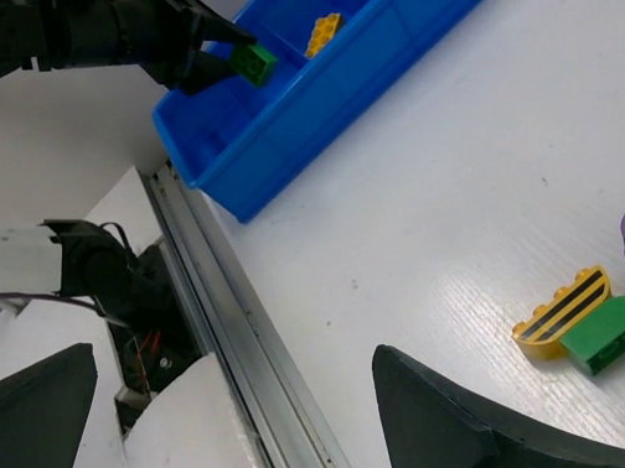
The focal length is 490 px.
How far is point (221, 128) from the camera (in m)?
0.642
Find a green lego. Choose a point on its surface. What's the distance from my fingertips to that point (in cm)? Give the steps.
Where the fingertips would meet: at (232, 356), depth ≈ 14.9 cm
Green lego: at (253, 62), depth ≈ 49.9 cm
Ahead = object depth - fingertip depth = 49.9 - 14.9 = 35.0 cm
Right of the fingertips ≈ 0.8 cm
Down from the fingertips ≈ -25.8 cm
Total distance = √(ahead² + right² + down²) = √(35.0² + 0.8² + (-25.8)²) = 43.5 cm
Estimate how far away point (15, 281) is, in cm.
43.6
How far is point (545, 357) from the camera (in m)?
0.299
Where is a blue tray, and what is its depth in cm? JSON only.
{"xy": [238, 139], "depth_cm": 46.6}
